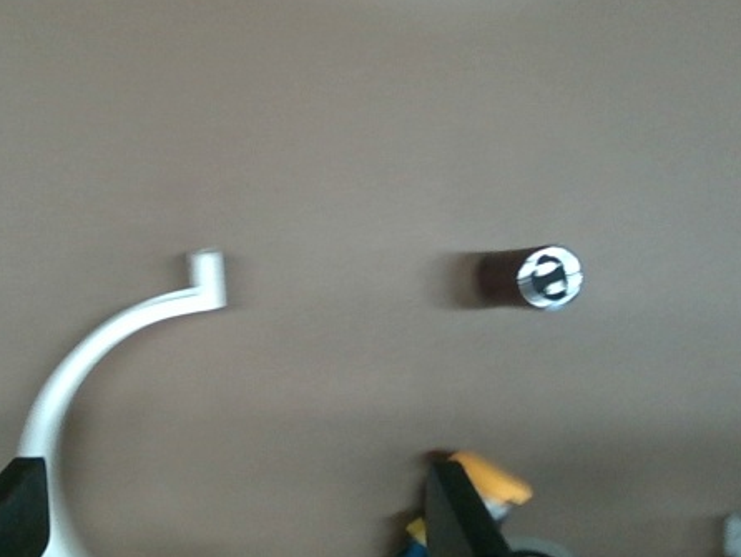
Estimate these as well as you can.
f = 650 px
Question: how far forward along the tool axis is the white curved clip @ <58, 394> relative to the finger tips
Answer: 4.4 in.

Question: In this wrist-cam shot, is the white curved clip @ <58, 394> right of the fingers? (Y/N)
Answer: N.

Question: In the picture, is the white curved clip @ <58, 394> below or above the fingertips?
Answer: Above.

